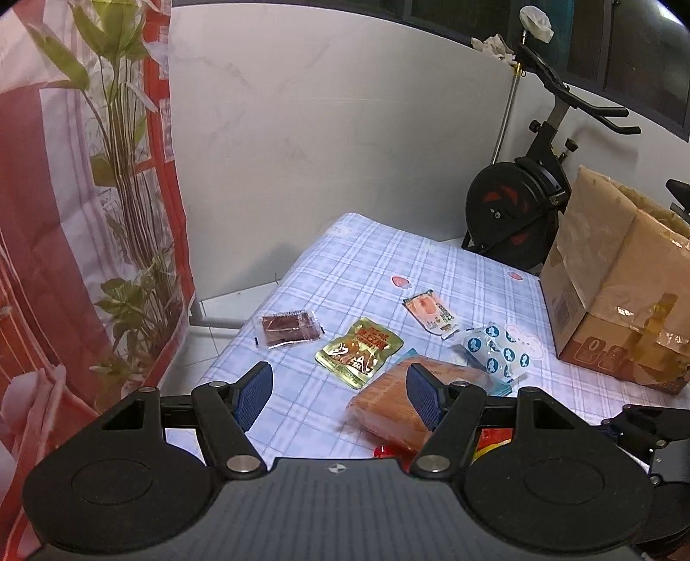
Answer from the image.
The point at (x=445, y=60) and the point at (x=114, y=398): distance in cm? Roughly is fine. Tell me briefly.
My estimate is 138 centimetres.
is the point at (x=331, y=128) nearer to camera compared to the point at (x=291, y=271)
No
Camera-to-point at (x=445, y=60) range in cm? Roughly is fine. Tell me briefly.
Around 93 centimetres.
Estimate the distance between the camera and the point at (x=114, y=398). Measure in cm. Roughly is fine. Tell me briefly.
Around 41 centimetres.
